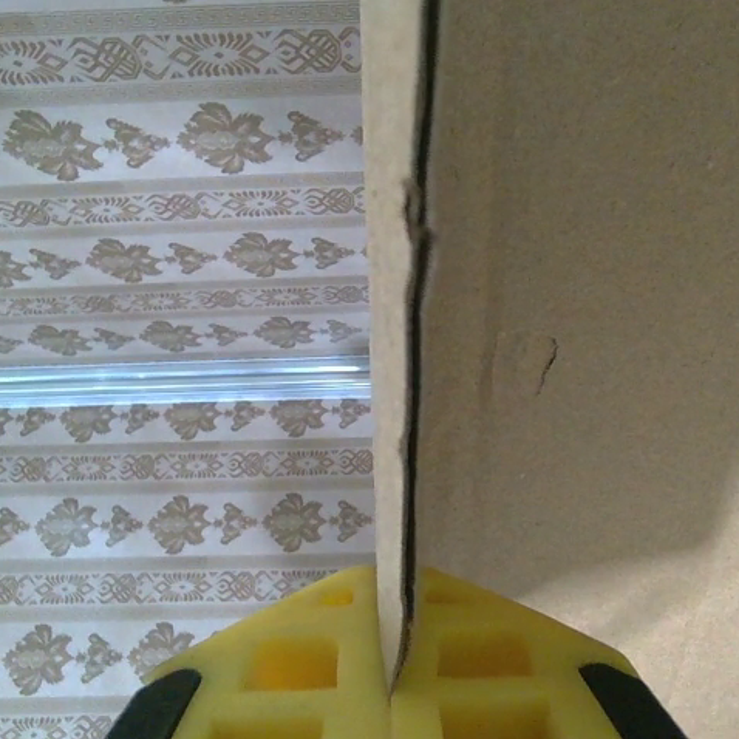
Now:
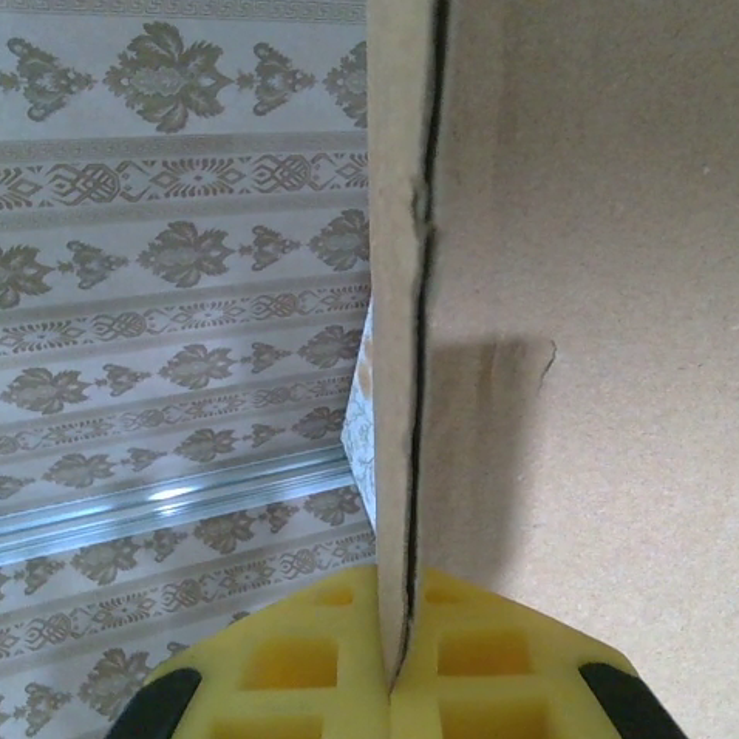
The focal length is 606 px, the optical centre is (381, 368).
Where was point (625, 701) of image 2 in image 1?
on the gripper
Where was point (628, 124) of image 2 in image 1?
moved
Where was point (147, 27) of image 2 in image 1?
out of view
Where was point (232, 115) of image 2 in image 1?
out of view
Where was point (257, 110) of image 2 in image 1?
out of view
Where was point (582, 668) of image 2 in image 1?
on the gripper
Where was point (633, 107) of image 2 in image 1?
moved
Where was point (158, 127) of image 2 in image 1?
out of view
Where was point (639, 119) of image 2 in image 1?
moved
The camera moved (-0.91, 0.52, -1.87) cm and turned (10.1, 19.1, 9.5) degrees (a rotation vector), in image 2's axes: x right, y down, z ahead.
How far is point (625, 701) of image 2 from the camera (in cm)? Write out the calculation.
Match in image 1: it moves with the camera, so can't triangulate
Depth ≈ 5.7 cm
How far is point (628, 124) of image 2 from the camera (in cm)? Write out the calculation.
Match in image 1: it moved, so can't triangulate
Depth ≈ 8.8 cm
